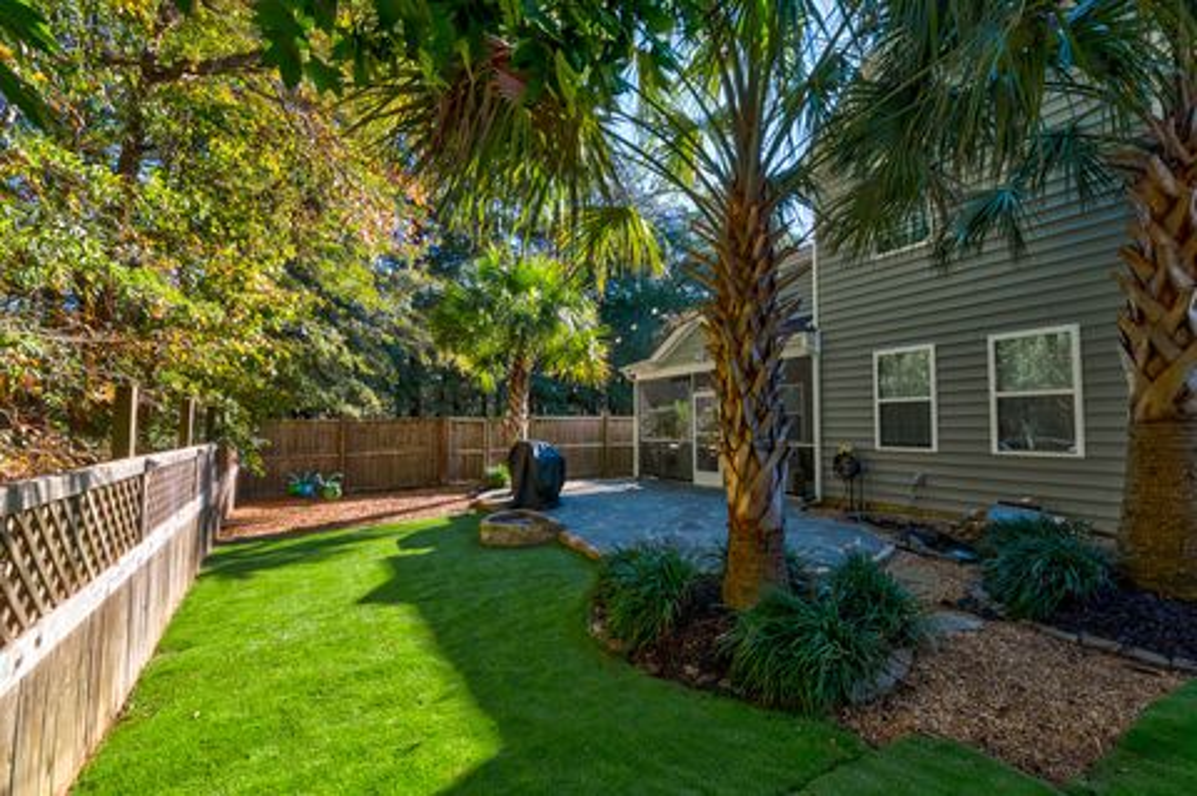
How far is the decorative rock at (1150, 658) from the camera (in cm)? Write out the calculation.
Endpoints: (1123, 652), (1172, 664)
Actual size ≈ 30.1 cm
Size in pixels = √((1172 - 1123)² + (664 - 652)²) = 50 px
Focal length ≈ 610 px
Depth = focal length · actual size / size in pixels = 610 · 30.1 / 50 = 367.2 cm
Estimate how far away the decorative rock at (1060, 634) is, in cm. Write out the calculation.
Endpoints: (1036, 626), (1079, 640)
Actual size ≈ 29.6 cm
Size in pixels = √((1079 - 1036)² + (640 - 626)²) = 45 px
Depth = focal length · actual size / size in pixels = 610 · 29.6 / 45 = 401.2 cm
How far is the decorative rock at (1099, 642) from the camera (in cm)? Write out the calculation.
Endpoints: (1079, 638), (1123, 648)
Actual size ≈ 28.4 cm
Size in pixels = √((1123 - 1079)² + (648 - 638)²) = 45 px
Depth = focal length · actual size / size in pixels = 610 · 28.4 / 45 = 385.0 cm
